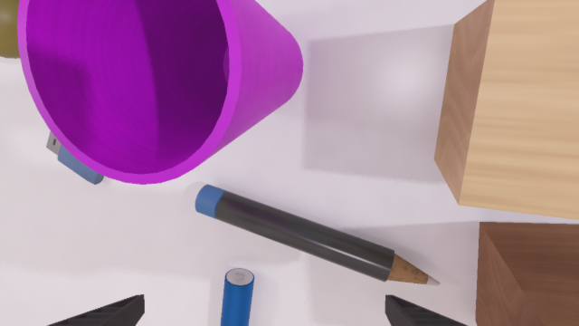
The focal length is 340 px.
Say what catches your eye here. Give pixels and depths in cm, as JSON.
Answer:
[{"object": "cube", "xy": [513, 109], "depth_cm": 10.1}, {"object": "battery", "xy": [237, 297], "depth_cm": 20.4}, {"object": "marker", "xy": [308, 236], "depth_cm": 18.2}, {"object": "cup", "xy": [154, 79], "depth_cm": 13.8}]

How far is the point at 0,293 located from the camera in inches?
11.62

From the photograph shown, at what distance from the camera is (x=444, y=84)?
0.531 feet

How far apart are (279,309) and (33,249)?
0.205 metres

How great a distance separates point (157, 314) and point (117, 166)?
194 mm

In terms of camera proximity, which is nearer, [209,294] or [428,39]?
[428,39]

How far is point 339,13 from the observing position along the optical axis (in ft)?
0.546

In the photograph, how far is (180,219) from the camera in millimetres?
223

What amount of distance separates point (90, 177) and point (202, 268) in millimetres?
96

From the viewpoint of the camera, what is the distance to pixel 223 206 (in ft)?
0.630

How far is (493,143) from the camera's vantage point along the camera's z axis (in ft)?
0.344

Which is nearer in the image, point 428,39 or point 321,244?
point 428,39

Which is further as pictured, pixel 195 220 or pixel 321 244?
pixel 195 220

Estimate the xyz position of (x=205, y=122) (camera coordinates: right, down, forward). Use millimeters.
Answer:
(-36, -17, 145)

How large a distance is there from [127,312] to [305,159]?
0.361 ft

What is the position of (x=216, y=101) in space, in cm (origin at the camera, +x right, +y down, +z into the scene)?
(-3.6, -3.0, 16.8)

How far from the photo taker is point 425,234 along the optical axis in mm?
182

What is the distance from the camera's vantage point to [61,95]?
0.336 ft
